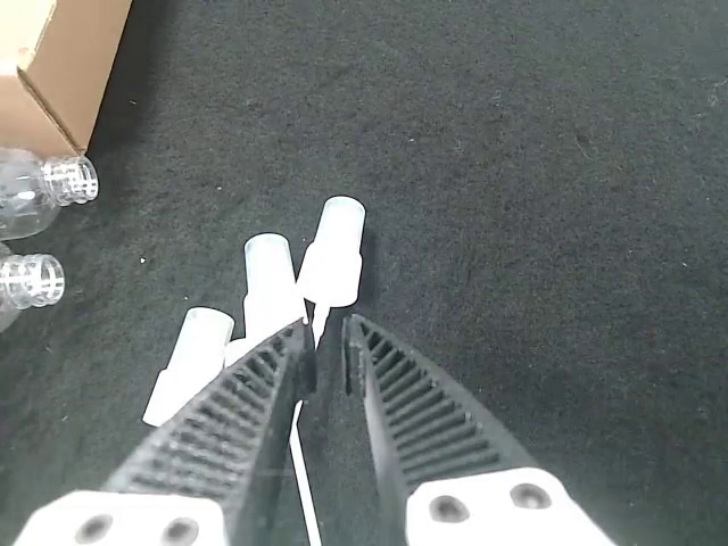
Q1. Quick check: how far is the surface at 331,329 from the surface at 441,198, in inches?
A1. Roughly 3.1 in.

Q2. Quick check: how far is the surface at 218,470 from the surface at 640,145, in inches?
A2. Roughly 9.4 in.

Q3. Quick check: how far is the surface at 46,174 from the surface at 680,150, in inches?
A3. Roughly 10.9 in.

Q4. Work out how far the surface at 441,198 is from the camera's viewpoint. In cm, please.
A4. Roughly 23.2 cm.

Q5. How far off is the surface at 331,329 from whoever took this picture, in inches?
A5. Roughly 7.9 in.

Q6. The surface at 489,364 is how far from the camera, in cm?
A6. Roughly 19.5 cm.

